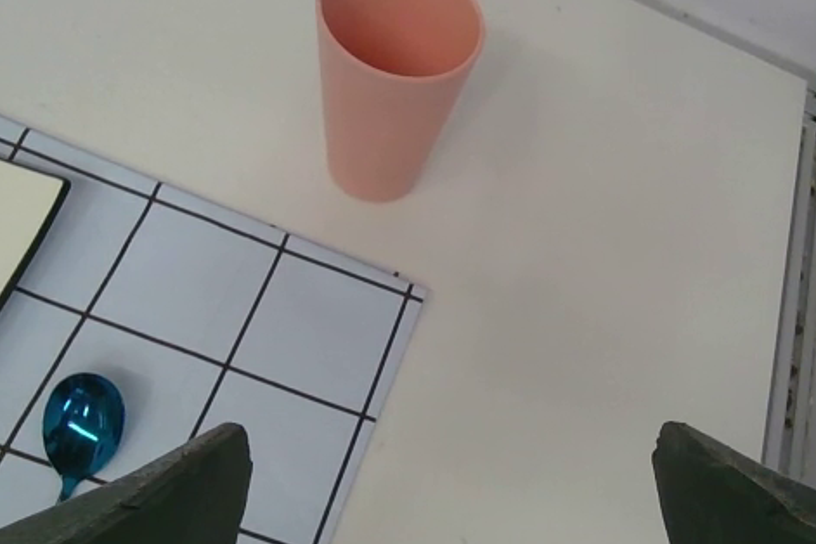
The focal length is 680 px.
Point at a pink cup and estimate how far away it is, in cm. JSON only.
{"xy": [402, 26], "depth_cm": 39.2}
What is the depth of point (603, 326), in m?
0.459
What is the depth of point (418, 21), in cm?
38.7
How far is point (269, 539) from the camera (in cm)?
35.9
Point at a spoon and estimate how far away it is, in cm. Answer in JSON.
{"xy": [85, 416], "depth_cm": 33.5}
